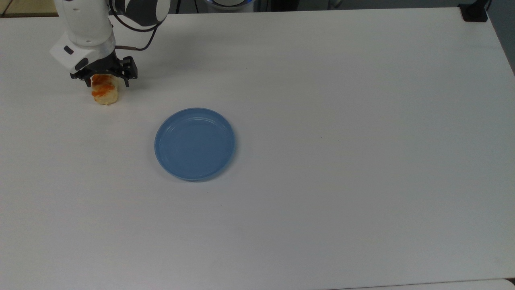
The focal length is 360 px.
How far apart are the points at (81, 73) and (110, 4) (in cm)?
24.0
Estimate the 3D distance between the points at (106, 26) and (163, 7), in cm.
12.0
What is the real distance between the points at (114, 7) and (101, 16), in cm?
5.0
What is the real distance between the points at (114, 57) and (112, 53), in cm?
1.5
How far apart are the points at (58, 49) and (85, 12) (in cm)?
13.5
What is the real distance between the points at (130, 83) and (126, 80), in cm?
2.1
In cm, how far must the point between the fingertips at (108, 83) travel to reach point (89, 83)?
4.6
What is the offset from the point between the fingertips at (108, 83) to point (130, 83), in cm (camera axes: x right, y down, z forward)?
5.7, 0.0, -0.2
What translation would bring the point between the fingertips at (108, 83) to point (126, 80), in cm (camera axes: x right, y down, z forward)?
5.5, -0.3, -2.2
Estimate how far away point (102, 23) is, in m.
0.684
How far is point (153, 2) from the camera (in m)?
0.683
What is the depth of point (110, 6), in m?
0.711
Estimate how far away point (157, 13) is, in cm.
70.1
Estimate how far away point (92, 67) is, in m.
0.798
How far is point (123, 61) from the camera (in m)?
0.850
